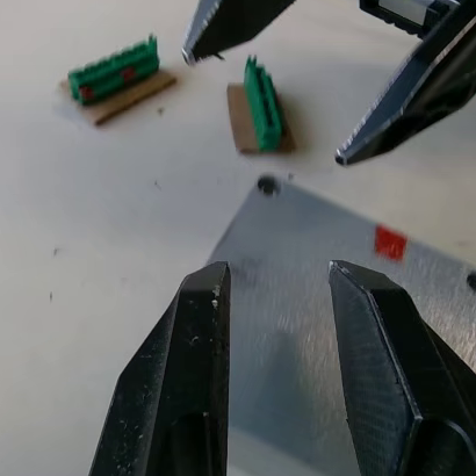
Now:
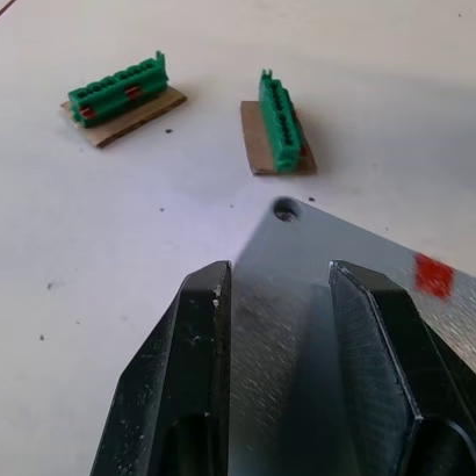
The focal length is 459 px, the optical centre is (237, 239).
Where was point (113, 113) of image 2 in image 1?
[109, 93]
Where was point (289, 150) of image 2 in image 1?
[271, 131]
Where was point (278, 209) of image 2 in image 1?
[261, 184]
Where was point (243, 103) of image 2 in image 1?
[229, 87]
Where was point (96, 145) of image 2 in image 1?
[94, 123]
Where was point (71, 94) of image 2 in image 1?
[70, 74]
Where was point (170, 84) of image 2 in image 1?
[161, 66]
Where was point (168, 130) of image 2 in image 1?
[161, 110]
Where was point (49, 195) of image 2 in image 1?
[52, 169]
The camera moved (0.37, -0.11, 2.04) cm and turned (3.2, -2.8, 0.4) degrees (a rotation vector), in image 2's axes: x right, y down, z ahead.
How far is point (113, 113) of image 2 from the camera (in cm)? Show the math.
Match in image 1: (109, 93)
Lens distortion: small
Corrected for the turn = (109, 93) rotated by (-3.2, 2.8, -0.4) degrees = (134, 123)
Shift in x = 134 - 113 = 21 px
Pixels from centre = 134 - 237 = -103 px
Depth = (focal length * move right - pixels from centre * move ahead) / shift = (459 * 0.37 - (-103) * 2.04) / 21 = (169.83 - (-210.12)) / 21 = 379.95 / 21 = 18.1 cm
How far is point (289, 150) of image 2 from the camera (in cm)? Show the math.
Match in image 1: (271, 131)
Lens distortion: small
Corrected for the turn = (271, 131) rotated by (-3.2, 2.8, -0.4) degrees = (292, 157)
Shift in y = 157 - 150 = 7 px, too small to triangulate
Depth ≈ 17.7 cm
